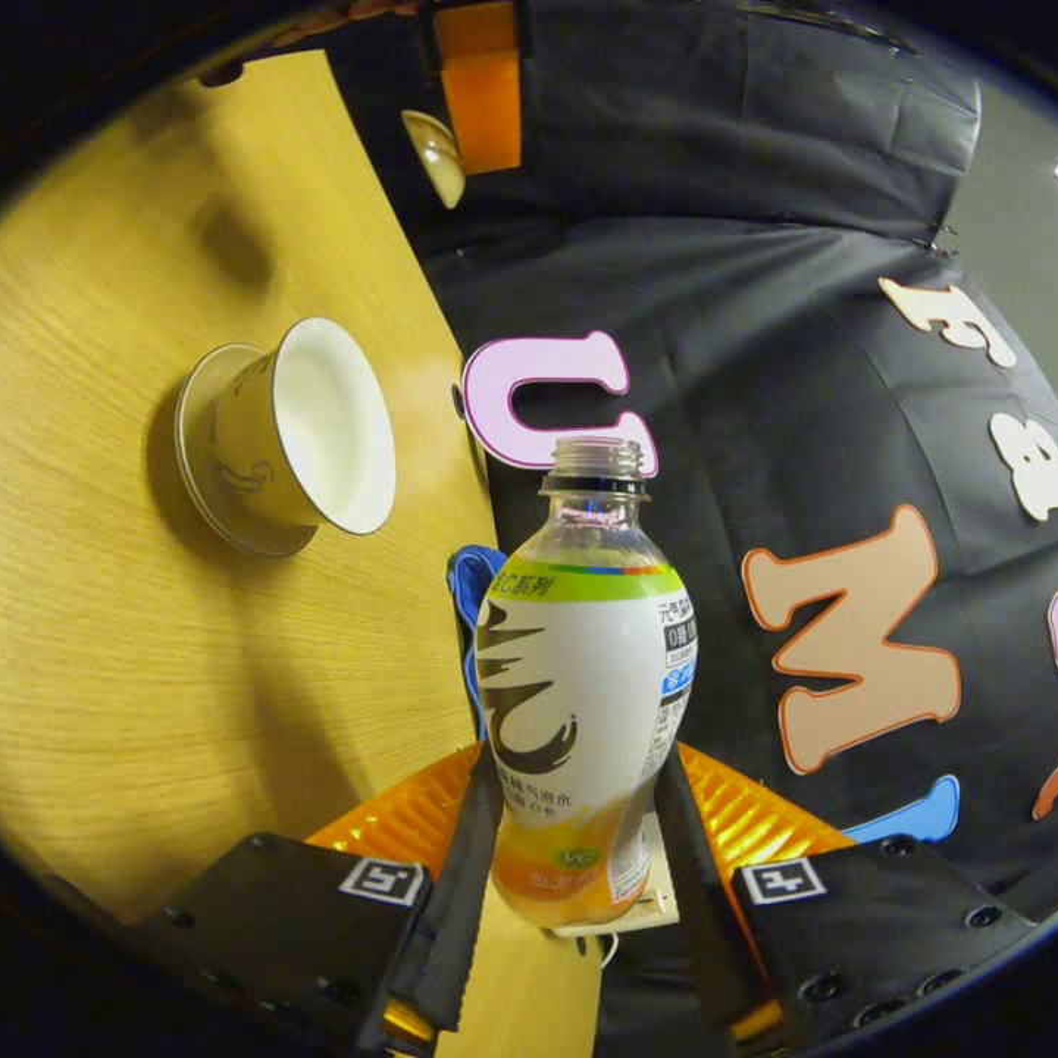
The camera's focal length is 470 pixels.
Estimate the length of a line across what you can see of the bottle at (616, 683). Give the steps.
Actual size ≈ 5.5 cm
Opposite edges: (479, 683), (691, 683)
Apparent size = 691 − 479 = 212 px
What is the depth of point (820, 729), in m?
0.557
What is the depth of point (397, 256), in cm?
47.9
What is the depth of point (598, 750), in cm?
10.7
